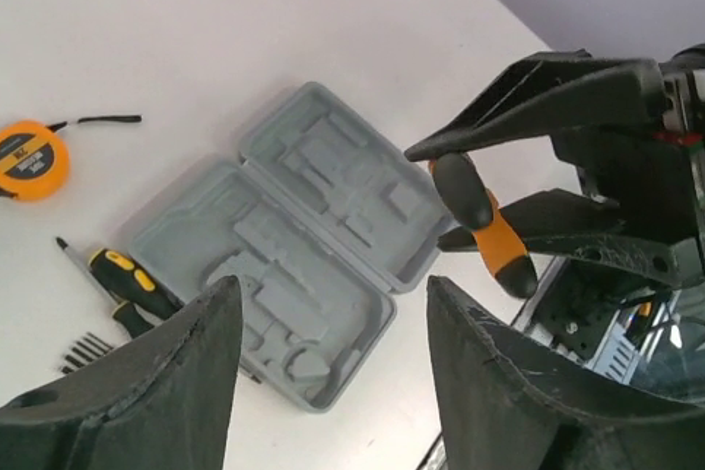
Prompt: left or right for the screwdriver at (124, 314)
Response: Relative to the end effector, the screwdriver at (124, 314) falls on the left.

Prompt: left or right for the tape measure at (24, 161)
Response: Relative to the end effector, the tape measure at (24, 161) falls on the left.

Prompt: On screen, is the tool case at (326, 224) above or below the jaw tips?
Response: In the photo, the tool case at (326, 224) is above the jaw tips.

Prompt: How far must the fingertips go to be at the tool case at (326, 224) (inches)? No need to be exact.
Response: The tool case at (326, 224) lies roughly 13 inches from the fingertips.

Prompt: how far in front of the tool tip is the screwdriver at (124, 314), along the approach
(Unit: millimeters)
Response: Projected onto the approach axis, the distance from the fingertips to the screwdriver at (124, 314) comes to 131 millimeters.

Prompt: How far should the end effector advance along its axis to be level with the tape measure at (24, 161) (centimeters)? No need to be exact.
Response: Counting only the direction the gripper points, the tape measure at (24, 161) is ahead of the jaw tips by 23 centimeters.

